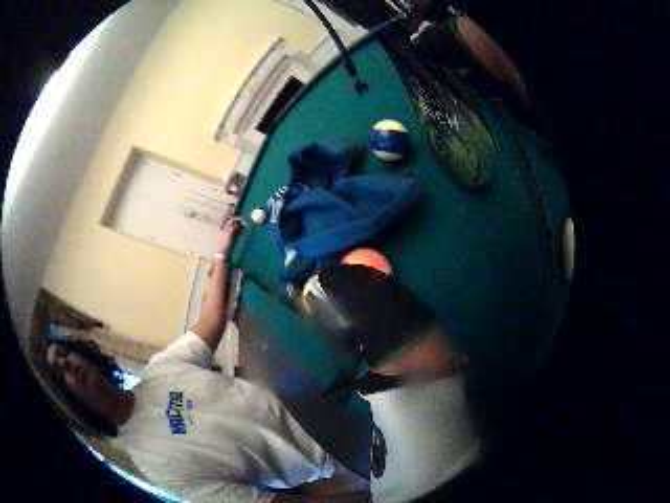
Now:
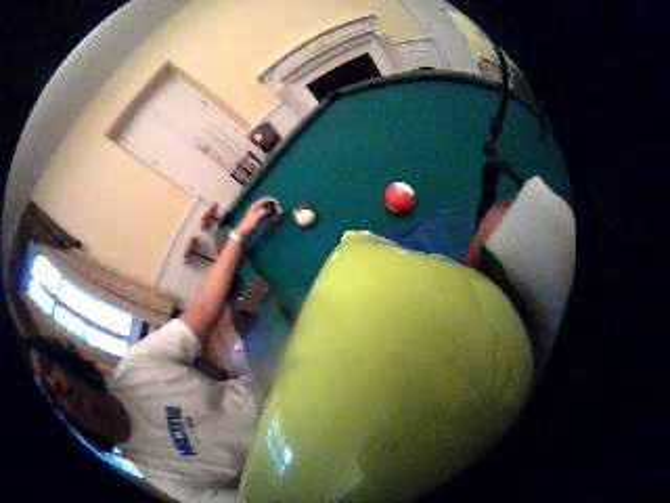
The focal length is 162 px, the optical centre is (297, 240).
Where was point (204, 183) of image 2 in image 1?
[200, 244]
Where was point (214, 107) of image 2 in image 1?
[187, 176]
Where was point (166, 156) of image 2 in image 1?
[160, 230]
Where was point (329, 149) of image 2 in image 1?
[271, 167]
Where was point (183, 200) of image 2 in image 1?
[186, 264]
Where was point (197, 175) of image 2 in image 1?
[192, 238]
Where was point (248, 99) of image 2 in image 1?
[213, 159]
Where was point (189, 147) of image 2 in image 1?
[177, 217]
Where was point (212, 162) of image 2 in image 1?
[202, 223]
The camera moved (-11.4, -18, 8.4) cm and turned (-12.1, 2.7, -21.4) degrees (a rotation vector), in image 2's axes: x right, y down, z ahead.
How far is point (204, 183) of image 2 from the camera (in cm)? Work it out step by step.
Match in image 1: (200, 244)
Lens distortion: too large to triangulate
Depth by eye: about 257.9 cm
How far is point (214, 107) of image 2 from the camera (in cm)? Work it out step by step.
Match in image 1: (187, 176)
Lens distortion: too large to triangulate
Depth by eye: about 227.0 cm
